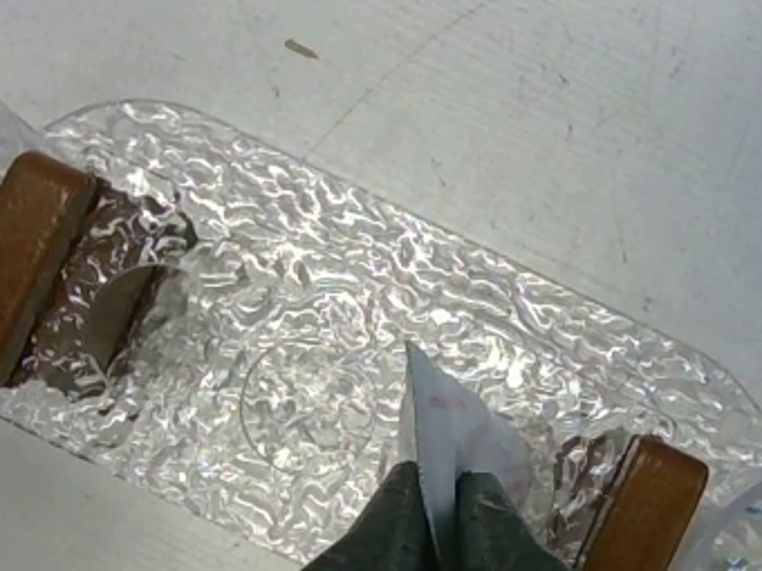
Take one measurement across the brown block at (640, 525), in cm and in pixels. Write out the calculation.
True size ≈ 2.0 cm
Edges: (602, 507), (679, 543)
Size in pixels = √((679 − 602)² + (543 − 507)²) = 85 px
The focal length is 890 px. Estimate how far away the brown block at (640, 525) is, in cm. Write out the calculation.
Distance from the camera = focal length × true size / size in pixels = 890 × 2.0 / 85 = 20.9 cm
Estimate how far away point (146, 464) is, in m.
0.30
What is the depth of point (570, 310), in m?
0.30
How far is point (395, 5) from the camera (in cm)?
30.0
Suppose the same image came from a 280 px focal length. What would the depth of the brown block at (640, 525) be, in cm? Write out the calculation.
Distance from the camera = focal length × true size / size in pixels = 280 × 2.0 / 85 = 6.6 cm
